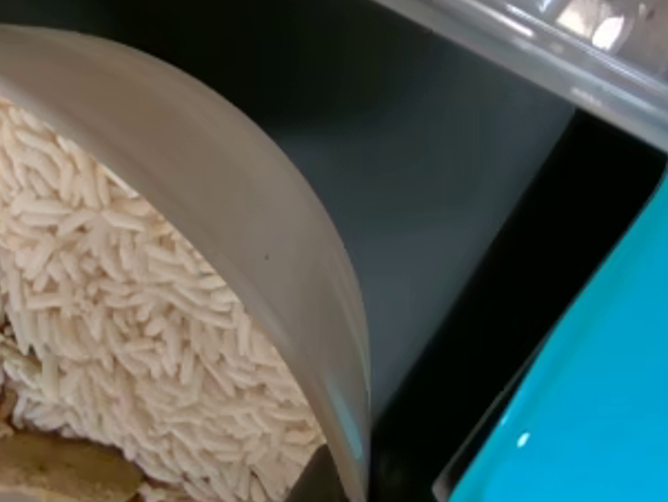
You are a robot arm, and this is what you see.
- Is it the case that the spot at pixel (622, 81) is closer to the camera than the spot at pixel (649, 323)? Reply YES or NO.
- YES
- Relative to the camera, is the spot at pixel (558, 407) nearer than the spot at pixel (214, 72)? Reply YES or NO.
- NO
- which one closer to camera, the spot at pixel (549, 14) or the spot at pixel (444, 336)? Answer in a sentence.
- Depth-wise, of the spot at pixel (549, 14) and the spot at pixel (444, 336), the nearer is the spot at pixel (549, 14).
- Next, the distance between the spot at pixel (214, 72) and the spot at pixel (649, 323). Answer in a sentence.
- The Euclidean distance from the spot at pixel (214, 72) to the spot at pixel (649, 323) measures 14.8 cm.
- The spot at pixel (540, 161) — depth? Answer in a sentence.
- Measured from the camera, the spot at pixel (540, 161) is 19.6 cm away.
